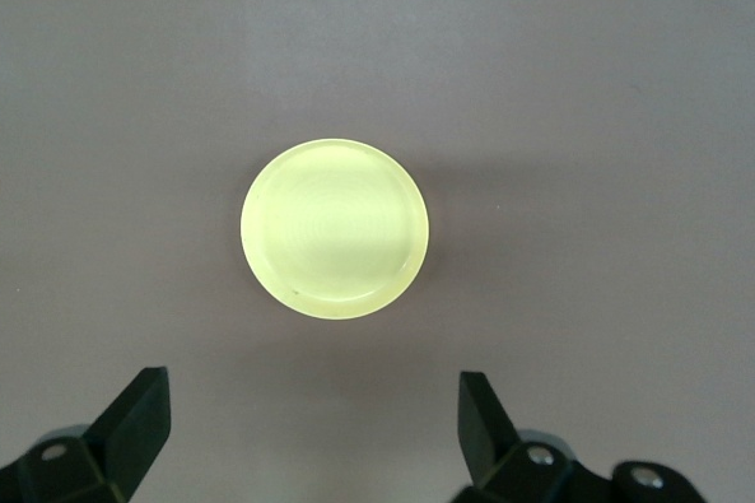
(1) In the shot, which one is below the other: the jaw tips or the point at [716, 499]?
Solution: the point at [716, 499]
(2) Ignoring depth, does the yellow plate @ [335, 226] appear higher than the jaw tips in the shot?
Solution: yes
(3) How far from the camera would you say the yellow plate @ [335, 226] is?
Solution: 50.2 centimetres
